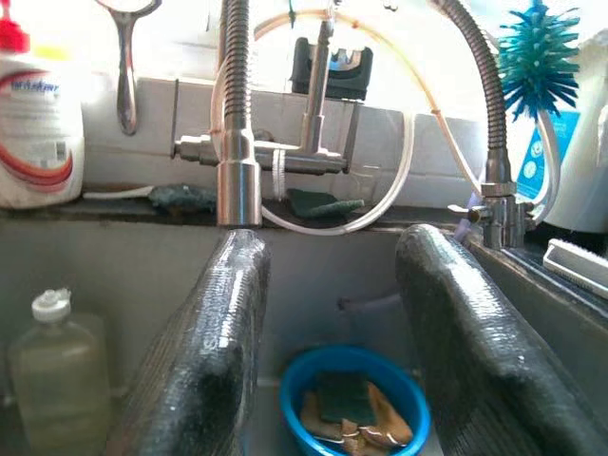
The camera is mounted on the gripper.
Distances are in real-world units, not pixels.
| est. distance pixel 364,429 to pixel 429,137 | 352 mm. |
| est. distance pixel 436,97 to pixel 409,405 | 336 mm. |
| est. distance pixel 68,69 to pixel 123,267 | 202 mm. |
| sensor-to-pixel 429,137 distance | 475 mm. |
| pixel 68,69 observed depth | 367 mm. |
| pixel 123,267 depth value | 380 mm. |
